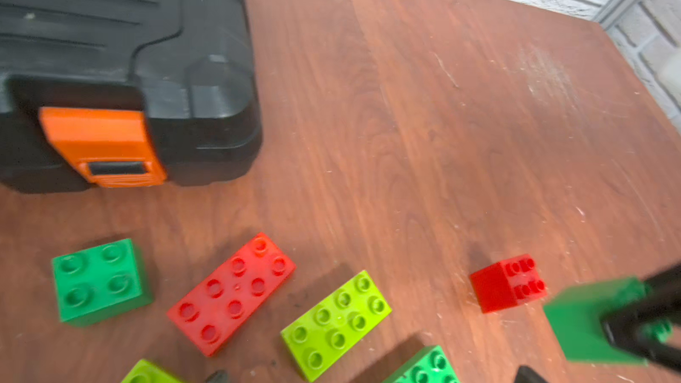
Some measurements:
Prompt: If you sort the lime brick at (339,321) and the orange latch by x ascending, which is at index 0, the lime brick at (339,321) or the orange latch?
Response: the orange latch

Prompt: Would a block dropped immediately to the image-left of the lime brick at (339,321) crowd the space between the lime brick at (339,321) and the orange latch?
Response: yes

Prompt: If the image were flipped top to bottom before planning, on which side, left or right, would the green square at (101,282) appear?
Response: left

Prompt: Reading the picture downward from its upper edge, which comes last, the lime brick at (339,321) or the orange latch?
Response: the lime brick

